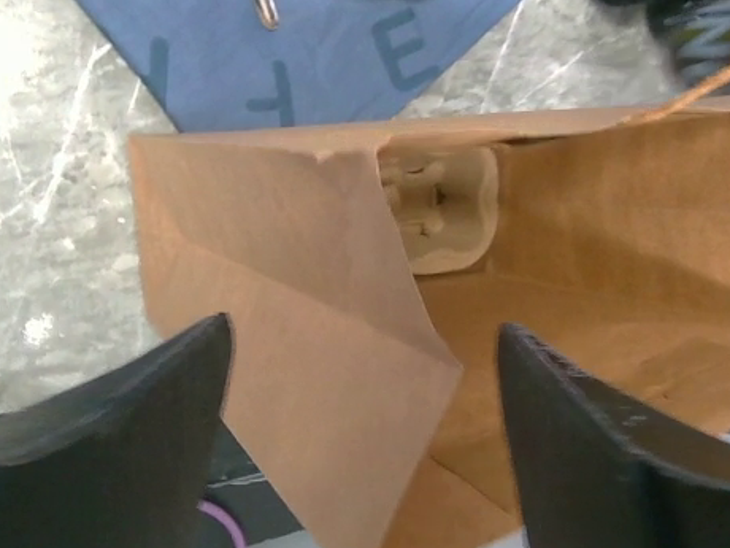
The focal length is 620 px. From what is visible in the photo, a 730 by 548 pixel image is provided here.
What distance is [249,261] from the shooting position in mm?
252

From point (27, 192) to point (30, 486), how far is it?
1.181ft

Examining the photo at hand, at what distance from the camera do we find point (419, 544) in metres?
0.17

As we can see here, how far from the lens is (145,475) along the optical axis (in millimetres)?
98

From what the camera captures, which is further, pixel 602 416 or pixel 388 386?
pixel 388 386

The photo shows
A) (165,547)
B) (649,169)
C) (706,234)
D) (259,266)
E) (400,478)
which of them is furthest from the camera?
(649,169)

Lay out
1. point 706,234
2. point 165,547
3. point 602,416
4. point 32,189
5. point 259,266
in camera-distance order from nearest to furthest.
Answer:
point 602,416 → point 165,547 → point 259,266 → point 706,234 → point 32,189

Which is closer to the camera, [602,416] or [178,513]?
[602,416]

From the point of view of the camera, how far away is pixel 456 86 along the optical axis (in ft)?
1.67

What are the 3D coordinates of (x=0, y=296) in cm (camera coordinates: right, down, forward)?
(-21.9, 1.3, 38.0)

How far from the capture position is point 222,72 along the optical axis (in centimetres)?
41.1

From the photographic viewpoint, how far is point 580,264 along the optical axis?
0.40m

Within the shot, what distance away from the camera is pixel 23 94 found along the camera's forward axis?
367 mm

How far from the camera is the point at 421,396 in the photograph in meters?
0.15

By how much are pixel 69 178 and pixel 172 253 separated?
0.10 m

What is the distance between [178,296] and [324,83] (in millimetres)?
197

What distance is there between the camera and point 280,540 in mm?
489

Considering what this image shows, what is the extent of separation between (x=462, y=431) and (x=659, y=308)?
0.559 feet

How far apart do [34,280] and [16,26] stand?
15.0 cm

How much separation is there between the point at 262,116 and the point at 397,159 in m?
0.11

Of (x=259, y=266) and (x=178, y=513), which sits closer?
(x=178, y=513)

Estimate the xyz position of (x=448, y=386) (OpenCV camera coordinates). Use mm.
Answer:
(20, 27, 148)

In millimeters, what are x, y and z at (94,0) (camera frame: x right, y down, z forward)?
(-161, -163, 369)
